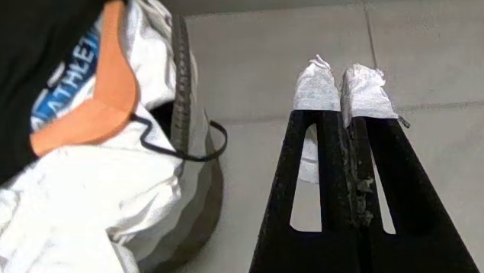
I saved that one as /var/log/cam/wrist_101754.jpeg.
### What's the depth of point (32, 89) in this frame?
19.6 inches

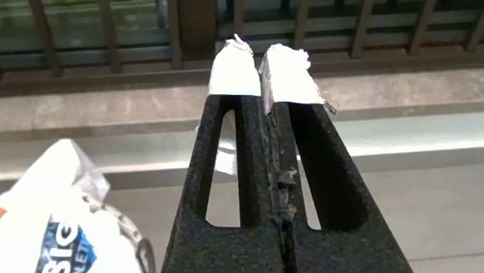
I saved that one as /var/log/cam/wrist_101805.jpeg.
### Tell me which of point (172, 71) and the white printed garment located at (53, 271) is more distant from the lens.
Point (172, 71)

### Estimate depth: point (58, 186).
36.4 inches

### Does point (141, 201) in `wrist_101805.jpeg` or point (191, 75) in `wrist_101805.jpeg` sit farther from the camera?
Point (141, 201) in `wrist_101805.jpeg`

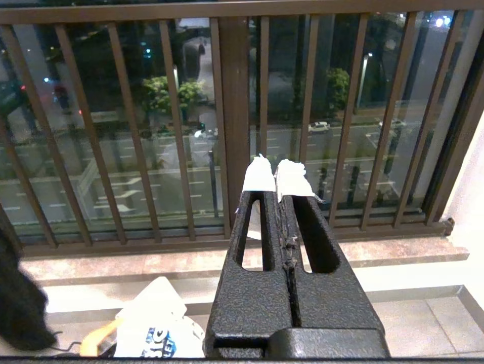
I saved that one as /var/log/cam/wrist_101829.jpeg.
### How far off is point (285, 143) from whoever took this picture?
40.4 inches

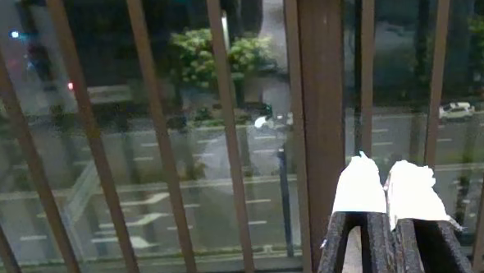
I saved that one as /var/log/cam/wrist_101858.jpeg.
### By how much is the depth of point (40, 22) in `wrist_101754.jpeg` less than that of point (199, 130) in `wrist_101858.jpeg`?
21.4 inches

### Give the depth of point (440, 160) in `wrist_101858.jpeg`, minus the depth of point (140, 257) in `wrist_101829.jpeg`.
-7.7 inches

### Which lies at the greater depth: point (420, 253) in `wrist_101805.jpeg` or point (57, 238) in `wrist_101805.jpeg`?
Point (420, 253) in `wrist_101805.jpeg`

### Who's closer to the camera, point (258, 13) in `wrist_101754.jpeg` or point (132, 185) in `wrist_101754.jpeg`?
Point (132, 185) in `wrist_101754.jpeg`

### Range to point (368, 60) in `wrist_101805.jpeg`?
45.0 inches

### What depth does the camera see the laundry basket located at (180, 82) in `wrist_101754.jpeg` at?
18.4 inches

